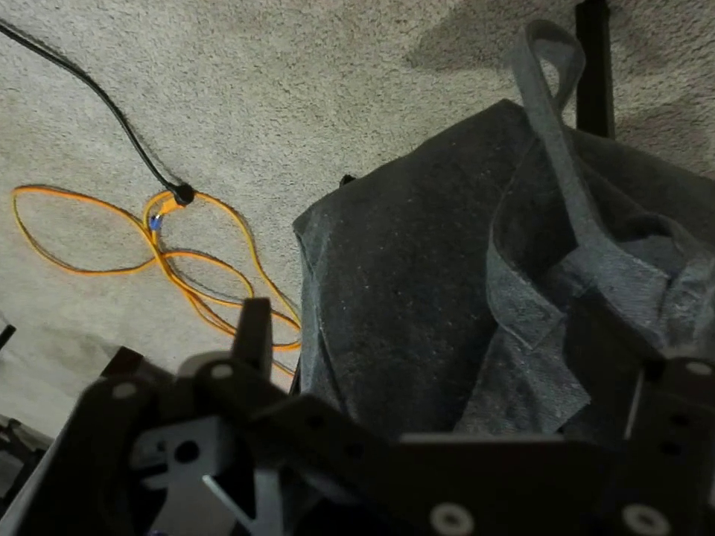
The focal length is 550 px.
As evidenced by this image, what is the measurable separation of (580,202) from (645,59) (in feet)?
1.370

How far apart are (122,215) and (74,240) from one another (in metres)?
0.226

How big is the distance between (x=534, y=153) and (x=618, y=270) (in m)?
0.095

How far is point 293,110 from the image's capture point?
0.767 meters

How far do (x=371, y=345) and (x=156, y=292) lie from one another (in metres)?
1.143

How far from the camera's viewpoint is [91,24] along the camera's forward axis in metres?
0.739

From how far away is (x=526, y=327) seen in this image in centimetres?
26.5

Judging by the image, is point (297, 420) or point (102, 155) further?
point (102, 155)

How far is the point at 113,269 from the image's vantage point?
1282mm

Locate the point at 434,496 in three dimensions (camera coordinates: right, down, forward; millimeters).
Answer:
(10, 31, 74)

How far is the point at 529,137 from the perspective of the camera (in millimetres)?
360

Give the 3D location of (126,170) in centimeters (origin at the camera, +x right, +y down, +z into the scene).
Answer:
(-42.1, -17.9, 97.2)

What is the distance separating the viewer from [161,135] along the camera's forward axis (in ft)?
2.872

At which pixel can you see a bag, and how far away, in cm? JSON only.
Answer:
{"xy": [430, 275], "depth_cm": 32.1}

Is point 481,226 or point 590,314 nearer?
point 590,314

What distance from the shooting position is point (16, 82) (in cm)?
86.8

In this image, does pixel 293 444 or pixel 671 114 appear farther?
pixel 671 114

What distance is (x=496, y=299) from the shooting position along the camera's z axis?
10.68 inches
